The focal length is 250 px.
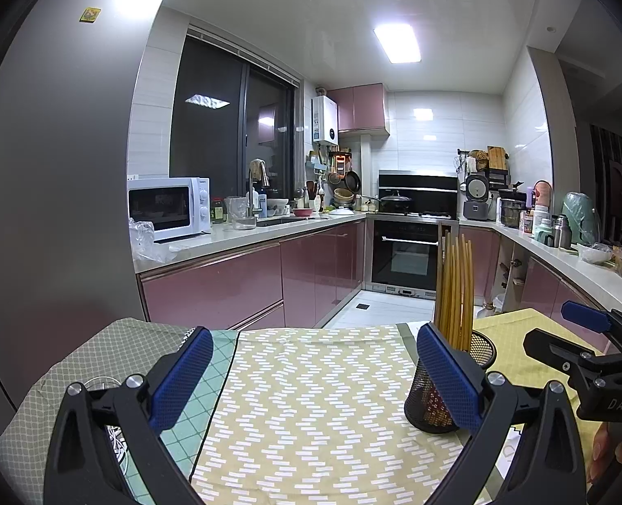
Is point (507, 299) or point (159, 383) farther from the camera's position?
point (507, 299)

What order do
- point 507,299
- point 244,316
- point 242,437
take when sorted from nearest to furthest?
point 242,437
point 244,316
point 507,299

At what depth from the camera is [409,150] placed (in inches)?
99.63

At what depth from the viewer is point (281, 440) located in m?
0.210

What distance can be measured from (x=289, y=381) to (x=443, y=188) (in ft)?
8.680

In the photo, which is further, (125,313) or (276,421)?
(125,313)

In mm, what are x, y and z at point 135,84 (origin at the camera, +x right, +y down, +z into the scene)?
(-463, -443, 425)

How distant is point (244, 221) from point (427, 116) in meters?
2.389

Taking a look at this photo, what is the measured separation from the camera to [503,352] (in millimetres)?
310

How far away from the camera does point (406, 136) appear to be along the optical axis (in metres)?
2.516

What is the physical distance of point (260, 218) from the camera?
1812 mm

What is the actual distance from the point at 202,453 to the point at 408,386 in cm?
26.6

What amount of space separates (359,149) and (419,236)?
1.284m

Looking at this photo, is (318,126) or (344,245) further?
(318,126)

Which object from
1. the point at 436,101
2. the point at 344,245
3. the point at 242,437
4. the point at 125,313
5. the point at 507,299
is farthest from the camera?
the point at 436,101

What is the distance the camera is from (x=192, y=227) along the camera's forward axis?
98.9cm

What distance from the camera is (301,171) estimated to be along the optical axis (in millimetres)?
2401

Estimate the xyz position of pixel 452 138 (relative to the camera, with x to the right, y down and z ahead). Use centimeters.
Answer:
(156.5, -127.8, 226.9)

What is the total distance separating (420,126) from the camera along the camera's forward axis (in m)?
2.416

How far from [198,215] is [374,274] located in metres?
1.909

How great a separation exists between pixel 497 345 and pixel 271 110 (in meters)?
2.394

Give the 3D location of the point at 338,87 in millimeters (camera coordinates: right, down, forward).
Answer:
(321, -1930, 2486)

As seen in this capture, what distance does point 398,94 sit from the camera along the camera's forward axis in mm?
2433
